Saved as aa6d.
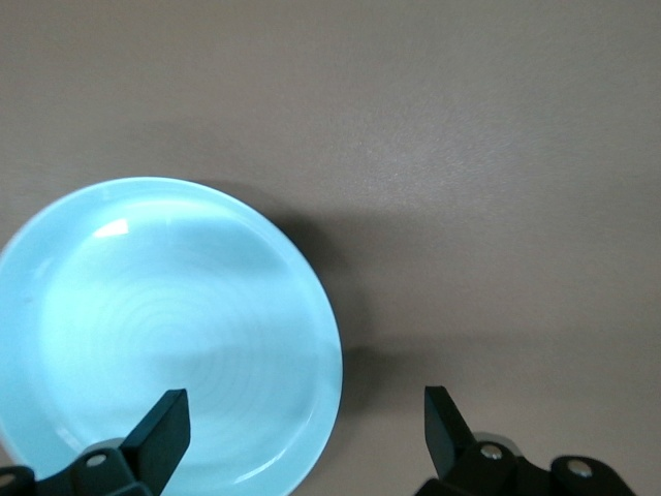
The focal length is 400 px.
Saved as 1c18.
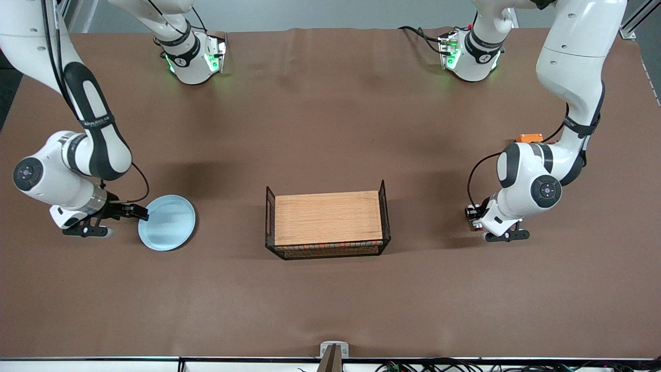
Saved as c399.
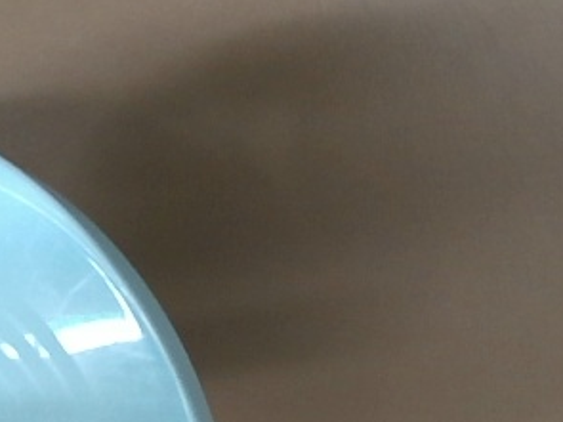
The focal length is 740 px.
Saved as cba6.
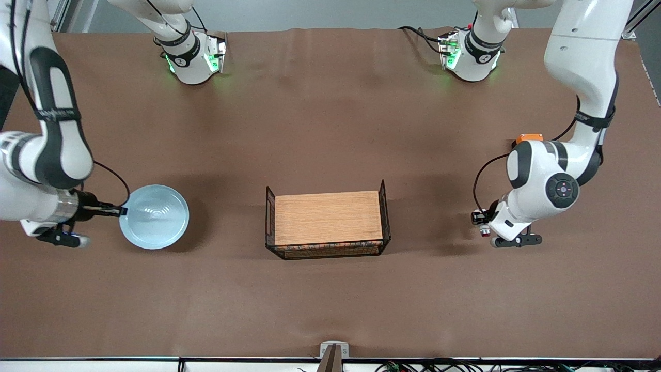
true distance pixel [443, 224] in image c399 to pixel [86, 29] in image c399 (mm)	155
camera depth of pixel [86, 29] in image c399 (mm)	281
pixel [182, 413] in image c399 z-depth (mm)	155
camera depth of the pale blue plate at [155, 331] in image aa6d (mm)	213
